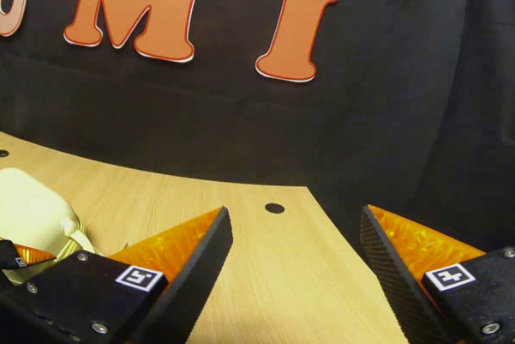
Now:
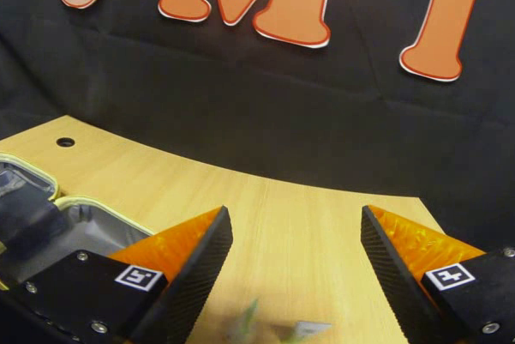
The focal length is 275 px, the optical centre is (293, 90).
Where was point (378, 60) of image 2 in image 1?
[239, 68]
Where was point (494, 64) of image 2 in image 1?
[349, 63]
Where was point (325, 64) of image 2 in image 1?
[195, 75]
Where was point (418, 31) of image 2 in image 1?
[270, 41]
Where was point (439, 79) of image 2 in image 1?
[294, 80]
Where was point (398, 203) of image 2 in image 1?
[286, 193]
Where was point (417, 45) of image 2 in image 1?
[270, 53]
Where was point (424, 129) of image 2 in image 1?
[288, 124]
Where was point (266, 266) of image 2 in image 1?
hidden
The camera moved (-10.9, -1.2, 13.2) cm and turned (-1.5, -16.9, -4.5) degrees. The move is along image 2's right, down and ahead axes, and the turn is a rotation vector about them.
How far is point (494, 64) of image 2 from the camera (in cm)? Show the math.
Match in image 1: (349, 63)
Lens distortion: too large to triangulate
Depth ≈ 52.0 cm
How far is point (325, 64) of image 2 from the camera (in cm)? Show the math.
Match in image 1: (195, 75)
Lens distortion: too large to triangulate
Depth ≈ 54.1 cm
